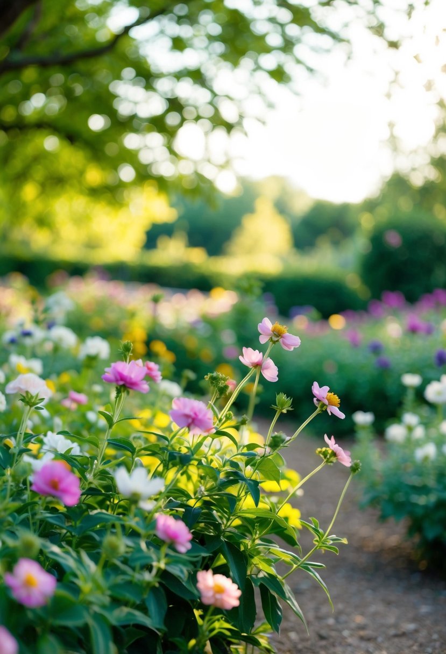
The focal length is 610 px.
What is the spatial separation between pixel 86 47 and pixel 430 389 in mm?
5119

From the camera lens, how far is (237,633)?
1.69 metres

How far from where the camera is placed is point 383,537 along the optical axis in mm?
3475

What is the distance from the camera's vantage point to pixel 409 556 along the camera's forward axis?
3227 mm

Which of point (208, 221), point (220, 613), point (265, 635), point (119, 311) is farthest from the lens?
point (208, 221)

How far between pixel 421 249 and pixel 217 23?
8.58 m

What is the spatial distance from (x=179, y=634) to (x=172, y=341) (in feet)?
18.1

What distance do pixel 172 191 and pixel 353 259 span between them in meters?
9.75

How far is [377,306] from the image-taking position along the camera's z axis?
836 centimetres

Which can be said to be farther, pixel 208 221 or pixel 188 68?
pixel 208 221

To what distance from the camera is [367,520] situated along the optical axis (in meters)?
3.75

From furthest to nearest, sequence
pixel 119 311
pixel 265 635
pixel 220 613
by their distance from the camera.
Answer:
pixel 119 311
pixel 265 635
pixel 220 613

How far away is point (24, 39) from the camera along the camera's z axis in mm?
5105

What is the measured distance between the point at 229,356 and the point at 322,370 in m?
1.00

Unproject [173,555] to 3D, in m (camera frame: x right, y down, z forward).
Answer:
(-0.11, 0.49, 1.33)

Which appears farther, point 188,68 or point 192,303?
point 192,303

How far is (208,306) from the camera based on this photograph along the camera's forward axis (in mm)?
8086

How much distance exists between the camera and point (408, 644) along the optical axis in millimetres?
2305

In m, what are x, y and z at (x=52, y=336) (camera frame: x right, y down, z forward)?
(-0.89, 0.05, 3.22)

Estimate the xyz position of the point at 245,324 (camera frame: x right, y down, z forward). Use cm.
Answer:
(26, -3, 724)

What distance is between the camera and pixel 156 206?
924cm

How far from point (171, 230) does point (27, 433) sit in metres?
48.0

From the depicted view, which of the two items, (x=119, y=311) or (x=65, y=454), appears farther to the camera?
(x=119, y=311)
